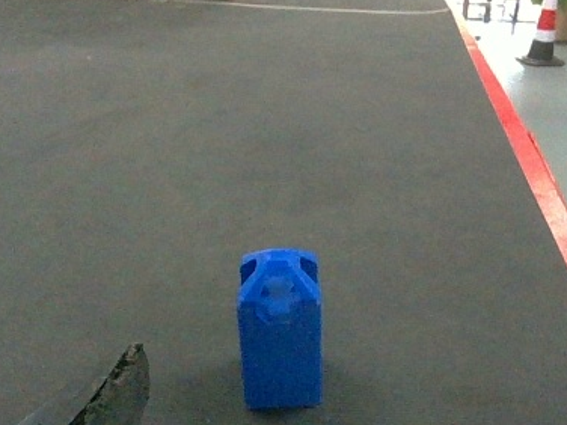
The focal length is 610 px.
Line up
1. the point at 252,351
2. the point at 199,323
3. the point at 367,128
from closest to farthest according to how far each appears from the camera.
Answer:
the point at 252,351 → the point at 199,323 → the point at 367,128

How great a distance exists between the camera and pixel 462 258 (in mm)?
509

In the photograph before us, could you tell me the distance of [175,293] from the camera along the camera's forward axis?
47.4 centimetres

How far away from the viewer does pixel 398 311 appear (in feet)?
1.465

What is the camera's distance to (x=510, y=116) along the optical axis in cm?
82.5

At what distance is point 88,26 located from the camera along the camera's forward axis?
124.7 centimetres

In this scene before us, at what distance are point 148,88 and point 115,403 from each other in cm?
88.4

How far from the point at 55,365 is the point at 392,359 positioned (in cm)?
22.1

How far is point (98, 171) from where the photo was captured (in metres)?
0.680

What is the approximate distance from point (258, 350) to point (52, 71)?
2.603ft

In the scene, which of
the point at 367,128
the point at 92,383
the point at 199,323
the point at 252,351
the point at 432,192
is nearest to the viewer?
the point at 92,383

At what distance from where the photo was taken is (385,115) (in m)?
0.829

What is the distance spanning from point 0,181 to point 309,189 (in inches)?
12.67

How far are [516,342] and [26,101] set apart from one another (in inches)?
28.94

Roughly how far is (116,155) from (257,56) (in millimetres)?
433

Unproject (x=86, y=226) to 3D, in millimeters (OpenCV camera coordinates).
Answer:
(-177, 13, 571)

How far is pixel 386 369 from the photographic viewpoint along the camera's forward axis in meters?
0.393

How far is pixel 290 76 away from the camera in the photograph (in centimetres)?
97.4

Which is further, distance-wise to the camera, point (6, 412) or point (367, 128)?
point (367, 128)

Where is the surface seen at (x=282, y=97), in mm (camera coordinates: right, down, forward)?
(1, -171, 890)

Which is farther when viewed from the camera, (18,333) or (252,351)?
(18,333)

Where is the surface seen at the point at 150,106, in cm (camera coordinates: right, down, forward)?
(-18.2, -14.8, 85.6)

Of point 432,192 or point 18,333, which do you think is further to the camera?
point 432,192
